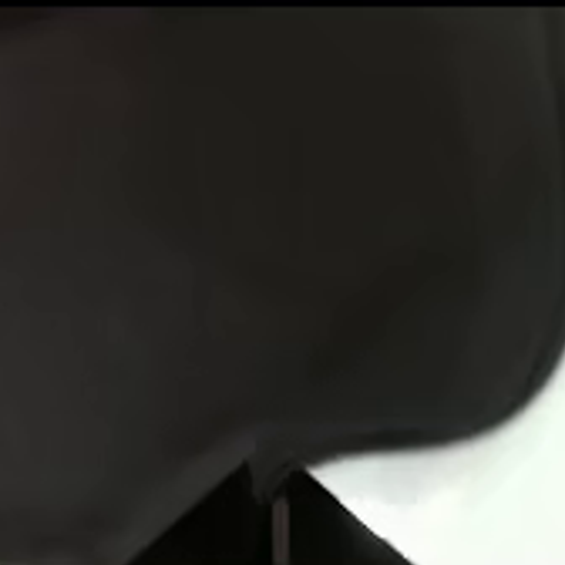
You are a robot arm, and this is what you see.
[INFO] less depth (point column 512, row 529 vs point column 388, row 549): Point column 388, row 549
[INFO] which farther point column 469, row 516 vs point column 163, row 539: Point column 469, row 516
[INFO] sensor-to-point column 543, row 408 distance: 19.7 centimeters
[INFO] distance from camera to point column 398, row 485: 22.7 centimeters
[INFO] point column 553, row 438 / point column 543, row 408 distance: 0.9 centimeters
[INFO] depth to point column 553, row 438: 19.8 centimeters
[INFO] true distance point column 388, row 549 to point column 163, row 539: 4.1 centimeters
